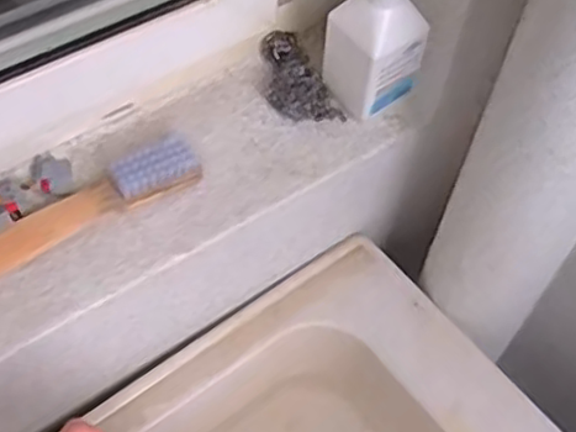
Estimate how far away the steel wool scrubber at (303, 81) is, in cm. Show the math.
Edge pixels: (267, 34), (320, 121)
Real size ≈ 9.2 cm
Size in pixels = √((320 - 267)² + (121 - 34)²) = 102 px
Focal length ≈ 780 px
Depth = focal length · real size / size in pixels = 780 · 9.2 / 102 = 70.4 cm
